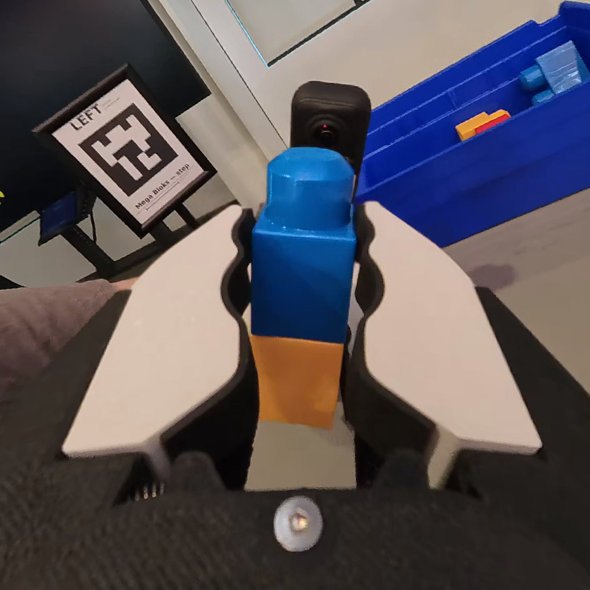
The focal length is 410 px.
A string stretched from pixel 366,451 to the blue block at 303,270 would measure 9 inches.
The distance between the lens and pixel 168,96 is 54 inches.
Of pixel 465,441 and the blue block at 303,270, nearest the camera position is pixel 465,441.
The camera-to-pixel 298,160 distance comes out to 5 inches.
